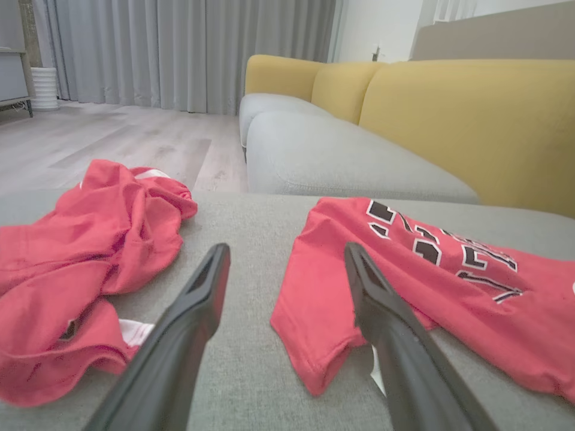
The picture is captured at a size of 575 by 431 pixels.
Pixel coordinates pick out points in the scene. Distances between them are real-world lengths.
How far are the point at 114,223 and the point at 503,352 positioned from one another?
0.322m

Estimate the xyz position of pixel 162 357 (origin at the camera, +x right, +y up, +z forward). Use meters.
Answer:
(-0.027, -0.031, 0.062)

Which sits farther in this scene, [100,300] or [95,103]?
[95,103]

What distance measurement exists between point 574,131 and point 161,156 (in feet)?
6.001

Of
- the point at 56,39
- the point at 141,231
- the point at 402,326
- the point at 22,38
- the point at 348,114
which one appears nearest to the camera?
the point at 402,326

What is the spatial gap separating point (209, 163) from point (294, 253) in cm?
162.3

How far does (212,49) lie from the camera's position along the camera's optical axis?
3.297m

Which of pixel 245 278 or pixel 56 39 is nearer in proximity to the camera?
pixel 245 278

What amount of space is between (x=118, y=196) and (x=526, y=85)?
3.037 ft

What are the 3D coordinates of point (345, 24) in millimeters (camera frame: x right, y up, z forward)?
(572, 1893, 2946)

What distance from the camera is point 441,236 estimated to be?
299 mm

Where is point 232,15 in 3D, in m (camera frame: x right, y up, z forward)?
(-0.593, 2.145, 3.188)

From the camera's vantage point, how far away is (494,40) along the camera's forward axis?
1.171 meters

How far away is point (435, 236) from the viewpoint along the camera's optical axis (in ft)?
0.980

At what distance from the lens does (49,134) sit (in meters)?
1.965

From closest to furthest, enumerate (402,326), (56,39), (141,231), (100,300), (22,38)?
(402,326)
(100,300)
(141,231)
(22,38)
(56,39)

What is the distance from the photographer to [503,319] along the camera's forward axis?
0.214m

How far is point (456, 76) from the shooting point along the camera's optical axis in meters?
0.969

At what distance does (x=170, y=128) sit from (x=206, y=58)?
128.6 cm

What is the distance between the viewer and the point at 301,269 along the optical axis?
0.816 ft

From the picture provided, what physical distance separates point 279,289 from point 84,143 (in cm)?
211.8

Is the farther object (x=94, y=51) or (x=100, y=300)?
(x=94, y=51)

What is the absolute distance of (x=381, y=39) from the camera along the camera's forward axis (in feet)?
7.076
